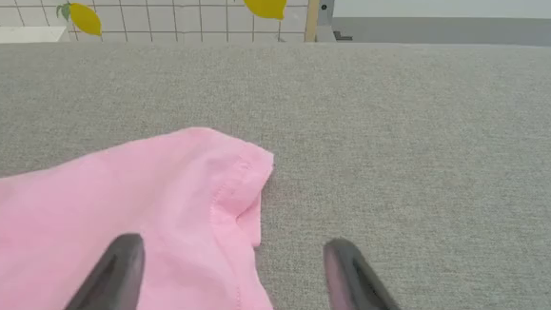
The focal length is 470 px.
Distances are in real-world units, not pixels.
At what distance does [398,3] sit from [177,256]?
1.004m

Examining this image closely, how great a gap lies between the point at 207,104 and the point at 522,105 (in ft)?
0.699

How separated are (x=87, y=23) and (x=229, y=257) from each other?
818 millimetres

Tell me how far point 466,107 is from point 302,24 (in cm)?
61.9

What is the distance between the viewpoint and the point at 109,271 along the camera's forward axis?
0.295 ft

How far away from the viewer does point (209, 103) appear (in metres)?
0.320

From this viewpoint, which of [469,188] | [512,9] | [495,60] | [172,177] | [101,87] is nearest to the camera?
[172,177]

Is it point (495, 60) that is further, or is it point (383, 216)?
point (495, 60)

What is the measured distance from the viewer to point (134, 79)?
344 mm

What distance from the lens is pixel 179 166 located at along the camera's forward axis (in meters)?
0.232

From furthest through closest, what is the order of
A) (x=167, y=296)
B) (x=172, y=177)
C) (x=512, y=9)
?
1. (x=512, y=9)
2. (x=172, y=177)
3. (x=167, y=296)

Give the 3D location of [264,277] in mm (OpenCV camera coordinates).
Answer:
(-5, 56, 212)

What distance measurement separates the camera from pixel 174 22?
0.896m

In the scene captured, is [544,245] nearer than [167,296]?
No

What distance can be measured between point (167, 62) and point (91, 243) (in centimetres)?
20.2

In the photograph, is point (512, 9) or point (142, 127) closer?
point (142, 127)

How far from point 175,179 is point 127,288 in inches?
5.42

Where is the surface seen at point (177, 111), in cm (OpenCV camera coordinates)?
(-6.5, -2.8, 31.0)

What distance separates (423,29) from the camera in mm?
1121

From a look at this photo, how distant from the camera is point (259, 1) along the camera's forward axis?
881 mm

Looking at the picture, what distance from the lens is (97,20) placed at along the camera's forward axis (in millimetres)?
886

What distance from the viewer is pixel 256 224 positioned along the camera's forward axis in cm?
23.1

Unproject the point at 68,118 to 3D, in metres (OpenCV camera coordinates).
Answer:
(-0.134, -0.024, 0.297)
